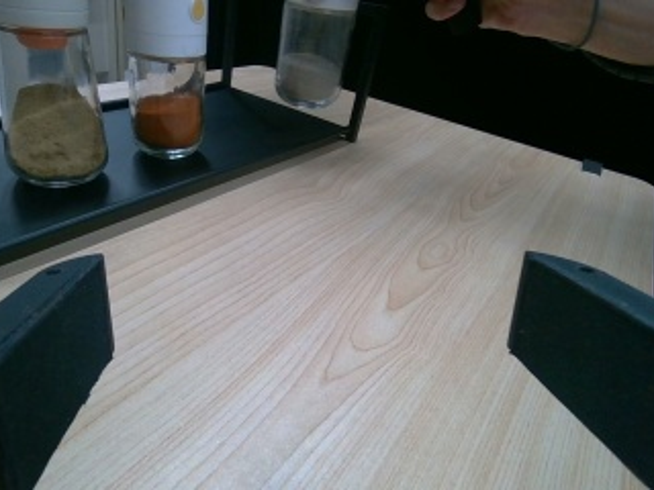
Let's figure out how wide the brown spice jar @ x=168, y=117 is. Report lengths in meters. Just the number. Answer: 0.058
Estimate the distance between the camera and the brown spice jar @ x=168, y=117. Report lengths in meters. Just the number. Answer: 0.391
